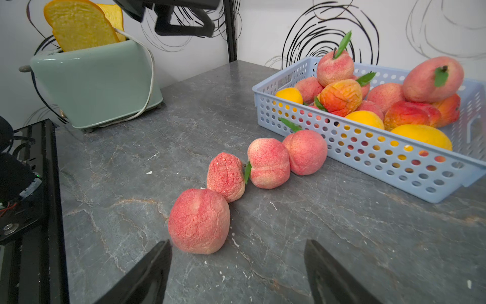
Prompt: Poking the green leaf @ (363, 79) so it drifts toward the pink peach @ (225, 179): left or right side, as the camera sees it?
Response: Right.

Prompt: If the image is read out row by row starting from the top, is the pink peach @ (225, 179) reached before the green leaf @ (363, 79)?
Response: No.

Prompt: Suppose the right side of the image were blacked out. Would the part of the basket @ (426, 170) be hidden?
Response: Yes.

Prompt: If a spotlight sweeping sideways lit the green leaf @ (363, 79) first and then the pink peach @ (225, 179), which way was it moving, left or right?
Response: Left.

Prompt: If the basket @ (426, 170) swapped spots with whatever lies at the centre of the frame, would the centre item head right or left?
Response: Right.

